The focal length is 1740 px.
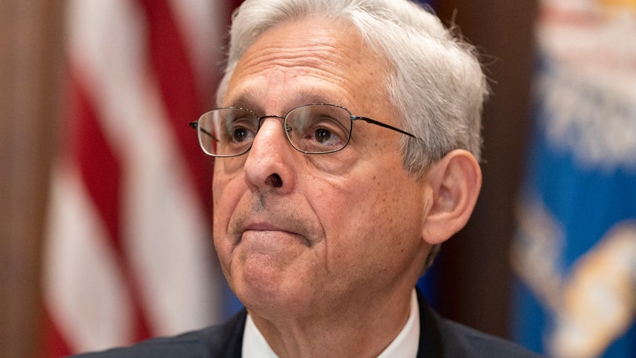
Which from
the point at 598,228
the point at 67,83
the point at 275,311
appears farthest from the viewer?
the point at 67,83

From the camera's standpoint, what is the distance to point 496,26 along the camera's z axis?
6.50 m

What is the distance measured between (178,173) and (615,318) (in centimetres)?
169

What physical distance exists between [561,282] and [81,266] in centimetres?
165

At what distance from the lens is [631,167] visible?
545cm

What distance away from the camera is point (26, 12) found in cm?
709

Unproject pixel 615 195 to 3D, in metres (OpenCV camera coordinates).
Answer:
(0.94, 0.05, 5.51)

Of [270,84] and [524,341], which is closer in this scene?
[270,84]

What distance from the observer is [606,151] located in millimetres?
5507

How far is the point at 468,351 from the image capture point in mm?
3932

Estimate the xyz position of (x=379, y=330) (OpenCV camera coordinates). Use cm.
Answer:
(13, 33, 377)

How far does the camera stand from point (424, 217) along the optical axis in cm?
387

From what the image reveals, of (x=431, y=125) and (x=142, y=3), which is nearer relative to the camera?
(x=431, y=125)

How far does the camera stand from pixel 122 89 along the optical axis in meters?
6.16

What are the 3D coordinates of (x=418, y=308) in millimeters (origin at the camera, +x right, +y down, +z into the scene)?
(234, 302, 4062)

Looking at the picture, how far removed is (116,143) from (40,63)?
110cm

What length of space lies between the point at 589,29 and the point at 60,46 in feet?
8.27

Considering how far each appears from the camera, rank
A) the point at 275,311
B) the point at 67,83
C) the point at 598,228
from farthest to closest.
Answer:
the point at 67,83, the point at 598,228, the point at 275,311

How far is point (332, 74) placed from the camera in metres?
3.60

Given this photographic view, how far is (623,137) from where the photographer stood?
5433 millimetres

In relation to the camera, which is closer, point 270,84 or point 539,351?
point 270,84

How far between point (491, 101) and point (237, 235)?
121 inches

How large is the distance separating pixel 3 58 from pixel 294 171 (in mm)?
3865
